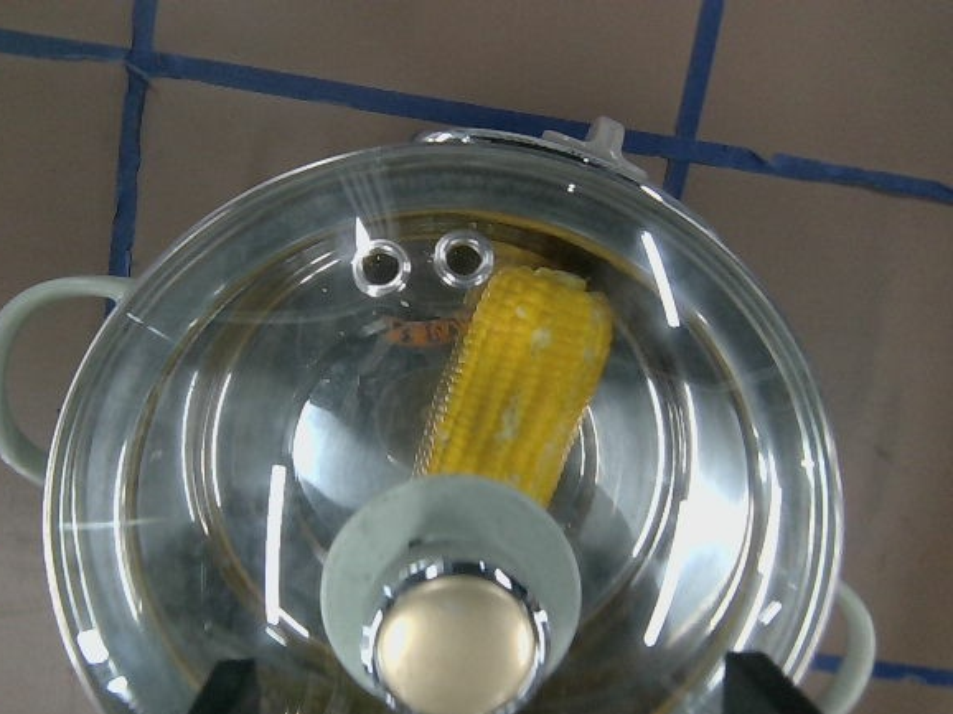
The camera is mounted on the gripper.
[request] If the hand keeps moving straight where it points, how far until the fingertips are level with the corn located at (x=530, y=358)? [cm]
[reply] 10.8 cm
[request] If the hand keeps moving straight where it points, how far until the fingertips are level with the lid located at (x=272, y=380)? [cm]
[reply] 15.3 cm
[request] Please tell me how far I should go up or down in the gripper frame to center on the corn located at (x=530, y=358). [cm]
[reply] up: 5.9 cm
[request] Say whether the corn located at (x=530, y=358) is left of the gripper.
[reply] no
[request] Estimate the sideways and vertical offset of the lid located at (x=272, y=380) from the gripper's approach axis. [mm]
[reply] left: 75 mm; up: 47 mm
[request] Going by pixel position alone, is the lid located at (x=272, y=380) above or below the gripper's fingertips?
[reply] above
